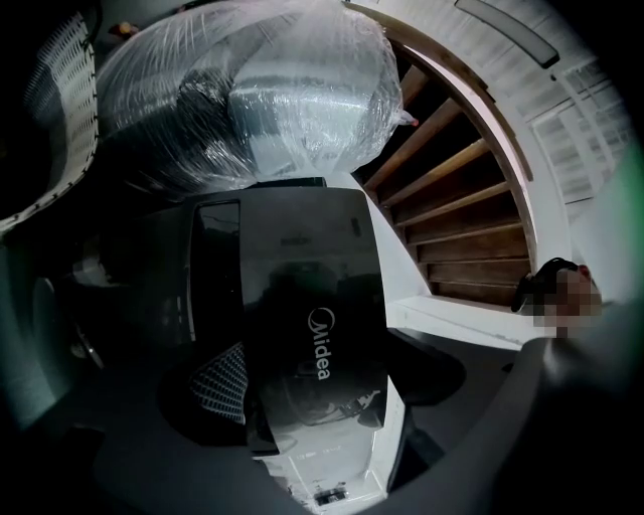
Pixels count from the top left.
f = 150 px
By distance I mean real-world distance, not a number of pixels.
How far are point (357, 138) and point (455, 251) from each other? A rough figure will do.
1.41 m or so.
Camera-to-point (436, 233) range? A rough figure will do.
Close to 1.19 m.
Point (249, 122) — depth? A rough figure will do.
The depth is 0.26 m.
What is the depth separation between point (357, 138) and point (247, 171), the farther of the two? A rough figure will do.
Close to 0.11 m.
